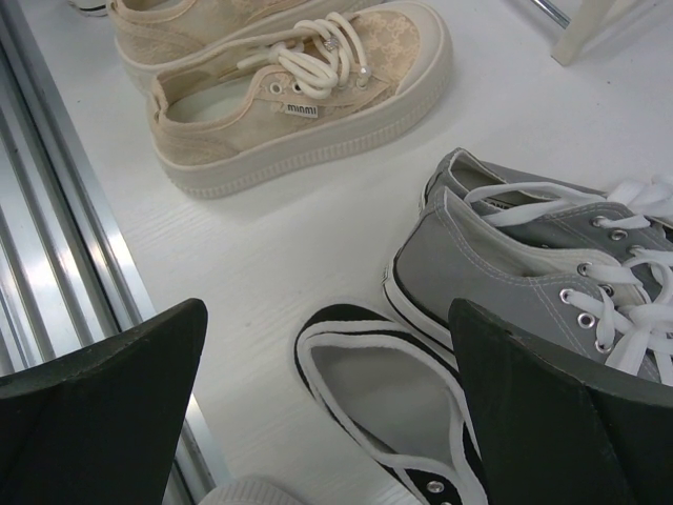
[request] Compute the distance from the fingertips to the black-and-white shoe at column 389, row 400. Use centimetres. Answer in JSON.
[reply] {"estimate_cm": 16}
